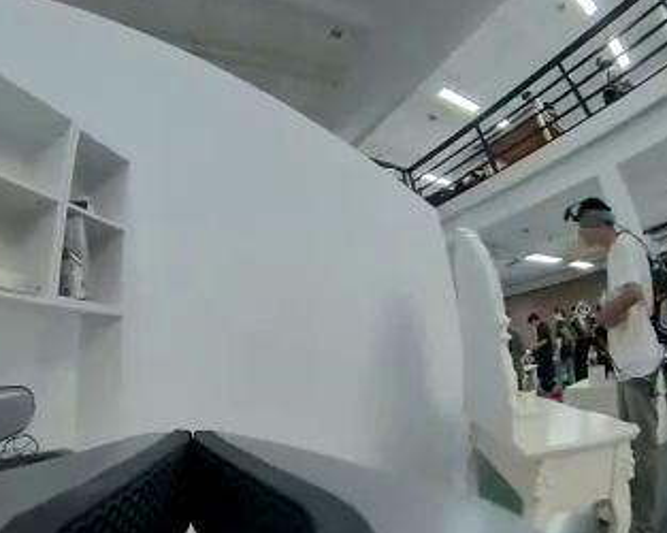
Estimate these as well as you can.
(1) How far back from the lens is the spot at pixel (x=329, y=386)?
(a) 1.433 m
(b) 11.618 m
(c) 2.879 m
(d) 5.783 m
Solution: a
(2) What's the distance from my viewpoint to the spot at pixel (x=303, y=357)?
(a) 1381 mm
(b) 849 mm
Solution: a
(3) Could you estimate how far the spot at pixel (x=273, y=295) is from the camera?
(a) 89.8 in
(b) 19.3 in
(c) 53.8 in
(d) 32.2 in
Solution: c
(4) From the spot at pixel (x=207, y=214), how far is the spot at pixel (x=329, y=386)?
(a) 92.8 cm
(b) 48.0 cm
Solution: a
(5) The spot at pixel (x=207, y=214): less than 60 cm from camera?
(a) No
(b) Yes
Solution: a
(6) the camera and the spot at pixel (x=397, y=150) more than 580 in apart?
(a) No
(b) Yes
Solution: a
